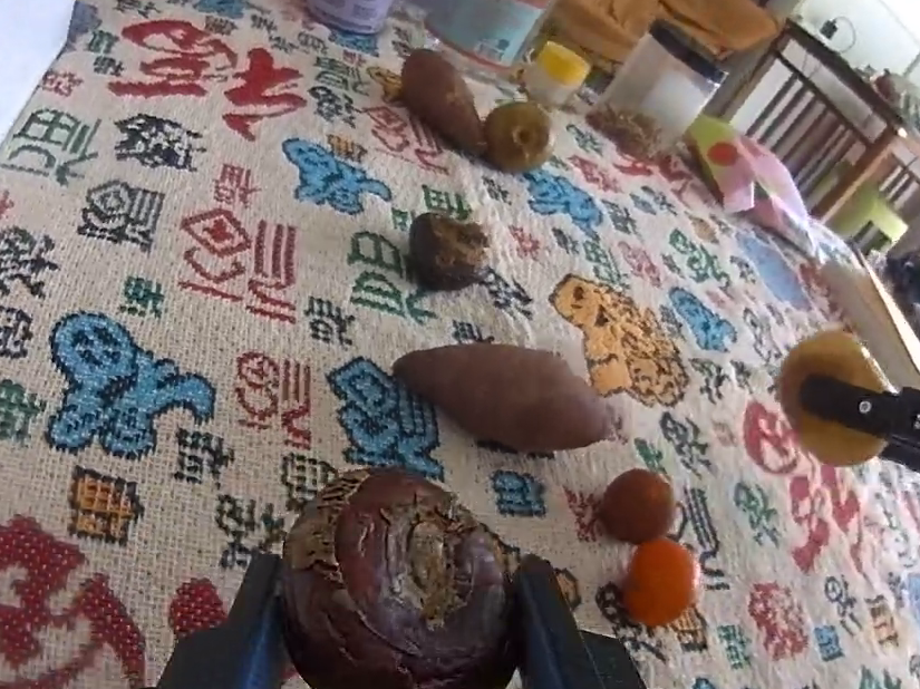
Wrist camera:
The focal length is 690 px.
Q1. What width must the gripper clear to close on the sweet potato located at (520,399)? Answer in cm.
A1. 3.8

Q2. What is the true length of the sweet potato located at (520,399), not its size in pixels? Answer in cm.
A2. 9.1

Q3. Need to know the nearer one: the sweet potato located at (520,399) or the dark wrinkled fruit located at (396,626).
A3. dark wrinkled fruit

